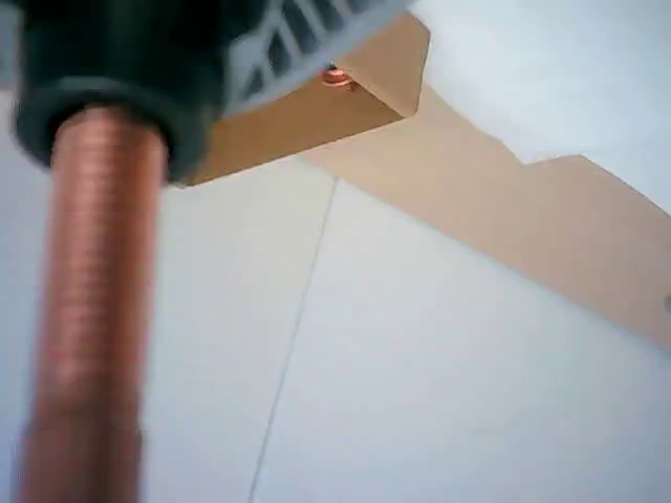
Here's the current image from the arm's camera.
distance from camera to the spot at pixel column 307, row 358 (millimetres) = 408
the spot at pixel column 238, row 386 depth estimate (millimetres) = 410
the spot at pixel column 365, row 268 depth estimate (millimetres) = 404
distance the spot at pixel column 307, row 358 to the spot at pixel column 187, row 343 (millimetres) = 102
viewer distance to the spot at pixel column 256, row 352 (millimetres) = 411
